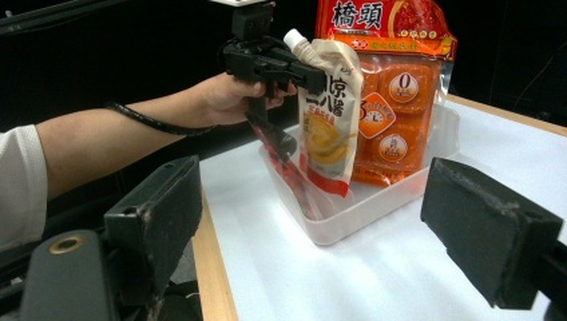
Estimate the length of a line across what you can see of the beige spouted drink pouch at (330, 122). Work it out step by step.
Physical size: about 17.1 cm
Endpoints: (321, 41), (340, 195)
Size in pixels = sqrt((340 - 321)^2 + (195 - 41)^2) = 155 px
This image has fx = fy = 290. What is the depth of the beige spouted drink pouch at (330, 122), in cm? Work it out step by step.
Distance = focal length * physical size / size in pixels = 290 * 17.1 / 155 = 32.0 cm
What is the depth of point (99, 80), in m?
0.952
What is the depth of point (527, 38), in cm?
120.1
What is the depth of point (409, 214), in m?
0.358
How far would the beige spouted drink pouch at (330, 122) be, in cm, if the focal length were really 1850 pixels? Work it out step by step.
Distance = focal length * physical size / size in pixels = 1850 * 17.1 / 155 = 204.1 cm
